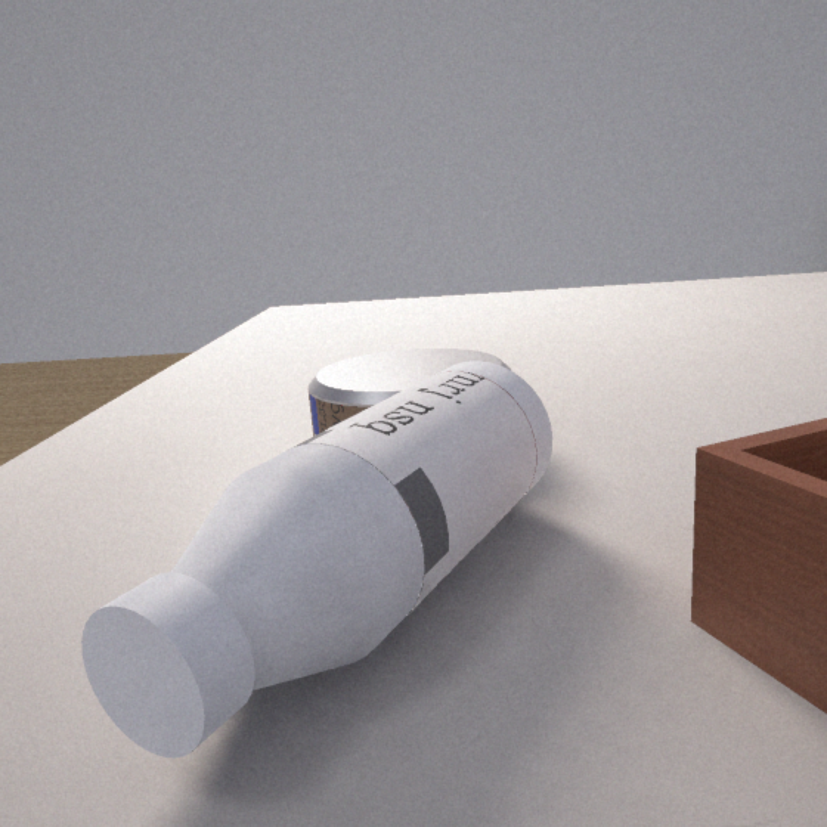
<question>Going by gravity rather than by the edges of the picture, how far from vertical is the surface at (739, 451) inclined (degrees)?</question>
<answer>88</answer>
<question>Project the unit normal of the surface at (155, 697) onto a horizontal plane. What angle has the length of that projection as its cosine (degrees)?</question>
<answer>0</answer>
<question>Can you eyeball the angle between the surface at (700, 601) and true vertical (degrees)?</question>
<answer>0</answer>
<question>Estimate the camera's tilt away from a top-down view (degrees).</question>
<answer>74</answer>
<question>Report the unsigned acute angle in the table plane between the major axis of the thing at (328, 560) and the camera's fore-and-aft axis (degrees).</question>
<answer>30</answer>
